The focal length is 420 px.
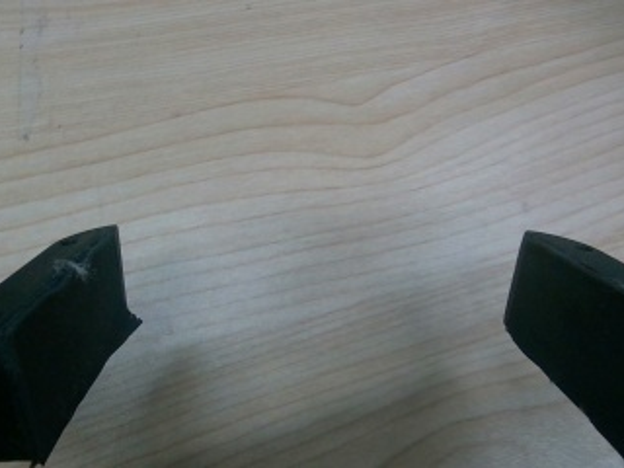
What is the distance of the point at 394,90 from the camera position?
16.4cm

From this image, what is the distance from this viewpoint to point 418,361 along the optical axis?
114 millimetres

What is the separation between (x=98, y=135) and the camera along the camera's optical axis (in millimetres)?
147

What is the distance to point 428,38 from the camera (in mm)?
179

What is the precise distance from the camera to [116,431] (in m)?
0.101

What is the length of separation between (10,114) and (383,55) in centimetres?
14.6

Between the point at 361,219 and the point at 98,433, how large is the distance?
94 millimetres

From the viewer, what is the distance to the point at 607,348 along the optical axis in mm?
68

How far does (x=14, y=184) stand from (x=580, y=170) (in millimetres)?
190

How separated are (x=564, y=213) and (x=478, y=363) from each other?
59 mm

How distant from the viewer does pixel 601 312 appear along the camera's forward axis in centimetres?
6.9

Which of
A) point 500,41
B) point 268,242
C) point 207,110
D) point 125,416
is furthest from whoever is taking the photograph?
point 500,41

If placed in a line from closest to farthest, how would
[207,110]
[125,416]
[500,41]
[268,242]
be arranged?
[125,416]
[268,242]
[207,110]
[500,41]

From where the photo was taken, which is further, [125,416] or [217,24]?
[217,24]

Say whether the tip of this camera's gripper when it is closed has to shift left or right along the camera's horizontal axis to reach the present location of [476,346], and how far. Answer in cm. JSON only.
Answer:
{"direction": "right", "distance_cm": 4.4}

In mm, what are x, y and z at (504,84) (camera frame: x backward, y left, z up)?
(-167, -73, 57)

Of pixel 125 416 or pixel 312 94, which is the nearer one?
pixel 125 416

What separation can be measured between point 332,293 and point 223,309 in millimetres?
31

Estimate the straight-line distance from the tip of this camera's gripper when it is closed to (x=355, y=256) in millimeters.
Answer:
19

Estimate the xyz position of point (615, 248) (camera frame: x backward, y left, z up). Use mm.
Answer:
(-133, -90, -4)

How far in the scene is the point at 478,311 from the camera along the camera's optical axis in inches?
4.78

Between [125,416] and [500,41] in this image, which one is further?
[500,41]

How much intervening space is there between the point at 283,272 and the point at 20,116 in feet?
0.388

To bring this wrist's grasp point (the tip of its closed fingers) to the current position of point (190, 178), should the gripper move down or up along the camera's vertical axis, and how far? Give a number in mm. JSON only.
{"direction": "up", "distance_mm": 26}

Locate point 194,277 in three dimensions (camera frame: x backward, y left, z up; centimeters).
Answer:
(-12.2, 3.5, -1.3)

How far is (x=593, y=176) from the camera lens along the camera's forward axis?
5.76 inches

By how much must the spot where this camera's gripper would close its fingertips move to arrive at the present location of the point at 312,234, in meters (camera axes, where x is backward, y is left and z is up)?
(-0.017, 0.000, 0.007)
